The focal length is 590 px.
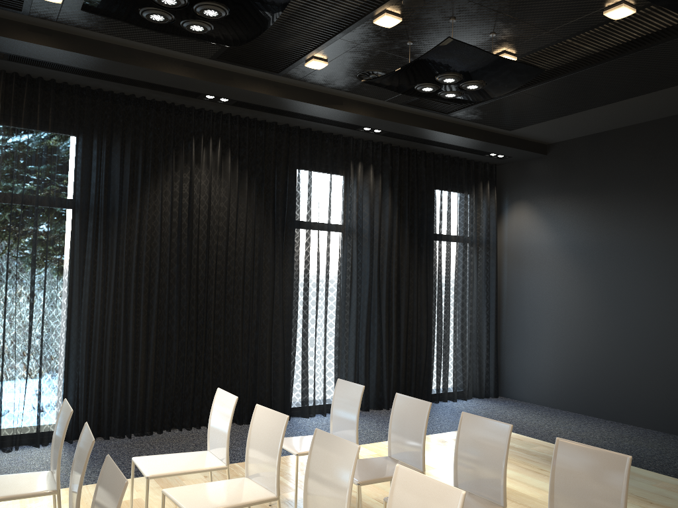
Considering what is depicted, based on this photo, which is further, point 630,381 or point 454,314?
point 454,314

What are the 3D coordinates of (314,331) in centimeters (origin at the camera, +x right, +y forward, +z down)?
(-30, 700, 93)

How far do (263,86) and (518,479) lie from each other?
4.38 metres

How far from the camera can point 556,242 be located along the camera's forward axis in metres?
8.10

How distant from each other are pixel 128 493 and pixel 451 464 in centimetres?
273

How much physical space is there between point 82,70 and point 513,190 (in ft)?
19.8

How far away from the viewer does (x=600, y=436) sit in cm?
646

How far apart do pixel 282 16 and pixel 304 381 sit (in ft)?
13.3

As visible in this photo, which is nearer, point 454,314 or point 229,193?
point 229,193

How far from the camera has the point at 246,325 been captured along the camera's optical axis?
661cm

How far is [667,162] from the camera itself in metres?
6.87

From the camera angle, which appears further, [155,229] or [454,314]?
[454,314]

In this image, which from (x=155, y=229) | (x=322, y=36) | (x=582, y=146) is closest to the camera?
(x=322, y=36)

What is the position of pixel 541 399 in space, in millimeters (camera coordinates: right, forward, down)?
(2823, 8168, 2022)

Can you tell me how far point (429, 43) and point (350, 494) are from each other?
3844mm

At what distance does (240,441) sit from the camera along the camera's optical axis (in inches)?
232

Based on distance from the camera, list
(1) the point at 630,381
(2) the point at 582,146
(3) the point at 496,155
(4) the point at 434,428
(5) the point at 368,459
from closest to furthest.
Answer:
(5) the point at 368,459, (4) the point at 434,428, (1) the point at 630,381, (2) the point at 582,146, (3) the point at 496,155

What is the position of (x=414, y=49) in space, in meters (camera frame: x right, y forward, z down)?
(0.66, 5.17, -1.80)

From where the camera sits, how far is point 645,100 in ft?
20.9

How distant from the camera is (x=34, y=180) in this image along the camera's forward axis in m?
5.46

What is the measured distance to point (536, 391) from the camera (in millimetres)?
8253

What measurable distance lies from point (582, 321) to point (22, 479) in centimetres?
667

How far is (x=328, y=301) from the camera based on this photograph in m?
7.26
